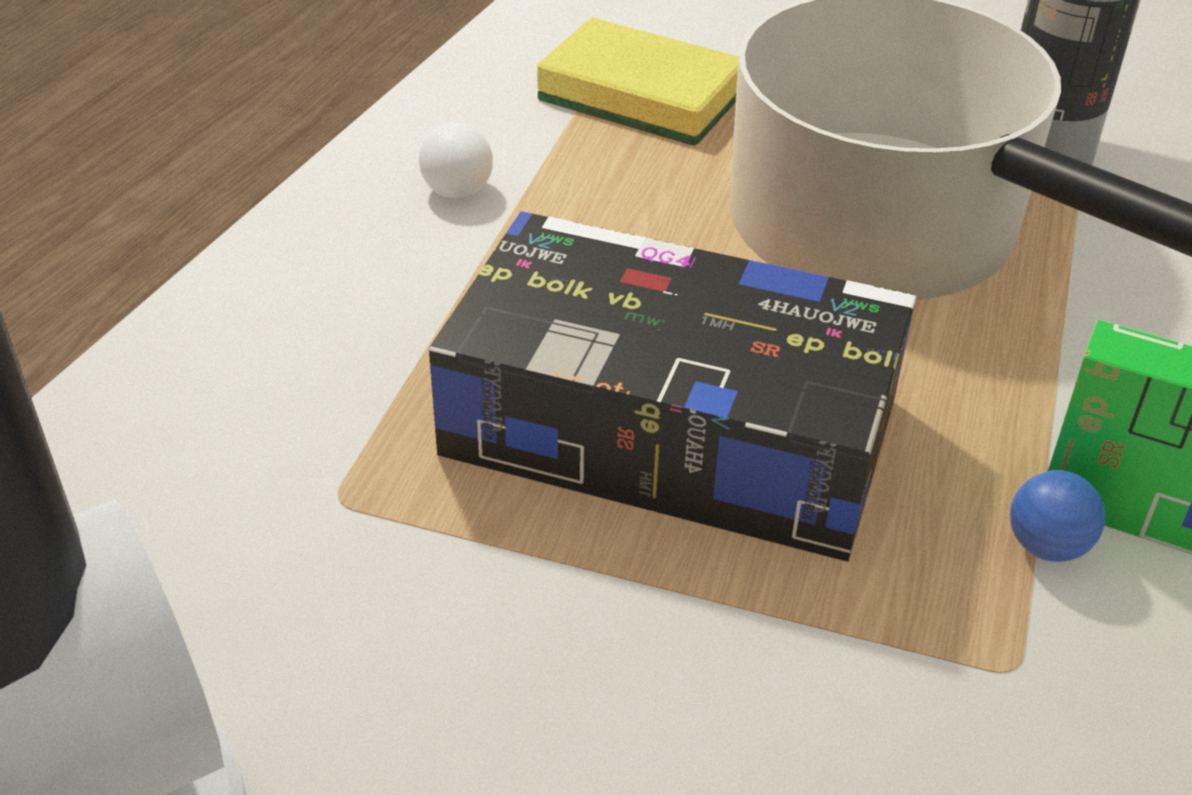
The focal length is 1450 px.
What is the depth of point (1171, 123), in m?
0.917
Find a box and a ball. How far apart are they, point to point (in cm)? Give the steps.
Box: at (672, 380), depth ≈ 62.3 cm
Ball: at (1057, 516), depth ≈ 61.4 cm
Gap in the image plane ≈ 17.3 cm
Depth gap = 62.3 - 61.4 = 0.9 cm
Distance = sqrt(gap in the image plane^2 + depth gap^2) = sqrt(17.3^2 + 0.9^2) = 17.3 cm
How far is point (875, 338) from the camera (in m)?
0.647
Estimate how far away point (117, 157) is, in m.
2.427
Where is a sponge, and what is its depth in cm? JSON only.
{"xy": [640, 80], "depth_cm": 89.2}
